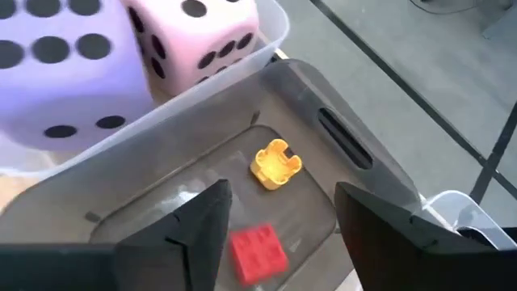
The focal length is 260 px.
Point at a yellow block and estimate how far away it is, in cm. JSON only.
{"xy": [275, 162], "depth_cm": 21.8}
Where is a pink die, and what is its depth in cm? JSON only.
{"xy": [205, 32], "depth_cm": 16.9}
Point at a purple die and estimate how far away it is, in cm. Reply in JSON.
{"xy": [61, 69], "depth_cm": 12.9}
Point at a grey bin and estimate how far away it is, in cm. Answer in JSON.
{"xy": [339, 153], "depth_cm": 21.3}
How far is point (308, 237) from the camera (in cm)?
22.3
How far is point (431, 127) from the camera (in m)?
1.599
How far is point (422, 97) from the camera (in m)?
1.687
